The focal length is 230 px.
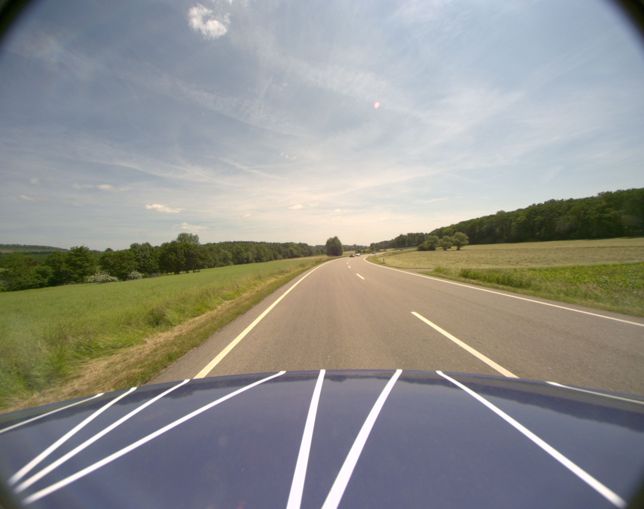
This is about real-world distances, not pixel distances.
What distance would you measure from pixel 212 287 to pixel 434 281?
14.0 meters

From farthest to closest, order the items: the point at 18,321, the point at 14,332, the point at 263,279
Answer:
1. the point at 263,279
2. the point at 18,321
3. the point at 14,332

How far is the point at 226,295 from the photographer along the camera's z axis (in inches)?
394

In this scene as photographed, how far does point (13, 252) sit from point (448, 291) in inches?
4362

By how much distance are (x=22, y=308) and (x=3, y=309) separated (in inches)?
47.0

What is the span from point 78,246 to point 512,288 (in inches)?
4375

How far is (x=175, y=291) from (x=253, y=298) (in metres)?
9.33

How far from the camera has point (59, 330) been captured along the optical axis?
664 centimetres

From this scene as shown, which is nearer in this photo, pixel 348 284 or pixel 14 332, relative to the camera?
pixel 14 332

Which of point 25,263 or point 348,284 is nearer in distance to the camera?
point 348,284

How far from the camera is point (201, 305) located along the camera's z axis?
791 cm

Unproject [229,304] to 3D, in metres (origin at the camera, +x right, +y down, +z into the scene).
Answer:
(-3.94, 1.99, 9.51)

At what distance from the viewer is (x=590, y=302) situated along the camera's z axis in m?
7.53

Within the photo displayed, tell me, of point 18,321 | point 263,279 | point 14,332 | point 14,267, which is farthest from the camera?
point 14,267

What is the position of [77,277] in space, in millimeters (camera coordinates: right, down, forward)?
(-79188, 6517, 72728)

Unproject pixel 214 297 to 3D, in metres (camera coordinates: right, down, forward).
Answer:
(-4.70, 1.75, 9.75)

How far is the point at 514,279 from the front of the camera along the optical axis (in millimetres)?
10511

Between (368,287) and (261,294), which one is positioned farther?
(368,287)

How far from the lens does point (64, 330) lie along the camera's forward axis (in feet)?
20.0

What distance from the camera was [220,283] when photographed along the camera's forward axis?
19.2 m

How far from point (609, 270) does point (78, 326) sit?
1256 inches

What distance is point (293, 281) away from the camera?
47.2ft

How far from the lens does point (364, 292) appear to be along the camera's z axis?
32.0 feet
